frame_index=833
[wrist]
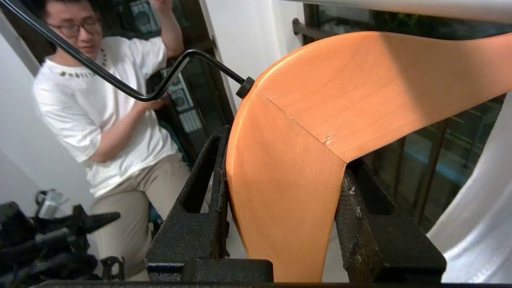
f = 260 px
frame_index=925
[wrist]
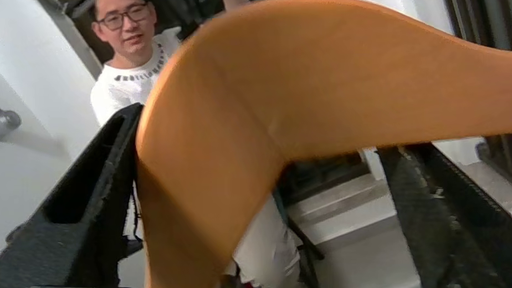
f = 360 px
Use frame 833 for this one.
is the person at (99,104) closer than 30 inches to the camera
No.
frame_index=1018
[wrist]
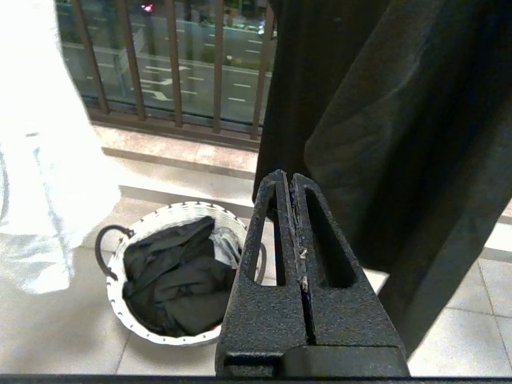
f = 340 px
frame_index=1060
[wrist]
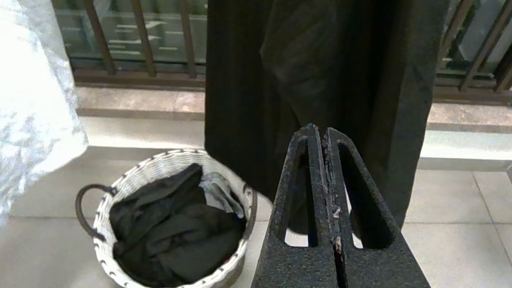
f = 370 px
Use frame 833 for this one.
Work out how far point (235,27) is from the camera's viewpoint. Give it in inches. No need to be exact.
52
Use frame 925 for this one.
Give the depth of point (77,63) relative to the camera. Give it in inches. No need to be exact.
53
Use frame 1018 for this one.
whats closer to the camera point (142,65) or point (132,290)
point (132,290)
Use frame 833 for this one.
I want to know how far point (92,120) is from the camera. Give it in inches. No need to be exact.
40
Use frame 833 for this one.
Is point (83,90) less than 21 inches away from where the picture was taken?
No.
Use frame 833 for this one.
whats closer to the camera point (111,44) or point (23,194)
point (111,44)
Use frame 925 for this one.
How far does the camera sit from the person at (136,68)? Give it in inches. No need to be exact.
46
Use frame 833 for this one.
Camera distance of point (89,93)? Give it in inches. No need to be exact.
40
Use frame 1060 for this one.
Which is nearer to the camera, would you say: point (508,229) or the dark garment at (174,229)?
dark garment at (174,229)
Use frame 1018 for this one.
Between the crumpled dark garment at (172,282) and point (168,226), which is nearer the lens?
crumpled dark garment at (172,282)
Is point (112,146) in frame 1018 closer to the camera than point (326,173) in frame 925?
Yes.
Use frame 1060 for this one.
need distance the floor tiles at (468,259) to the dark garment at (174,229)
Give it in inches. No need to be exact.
36
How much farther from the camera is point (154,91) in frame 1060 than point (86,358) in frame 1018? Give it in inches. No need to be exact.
8
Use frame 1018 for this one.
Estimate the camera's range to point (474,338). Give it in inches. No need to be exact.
43
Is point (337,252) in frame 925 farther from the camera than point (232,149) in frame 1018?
Yes.
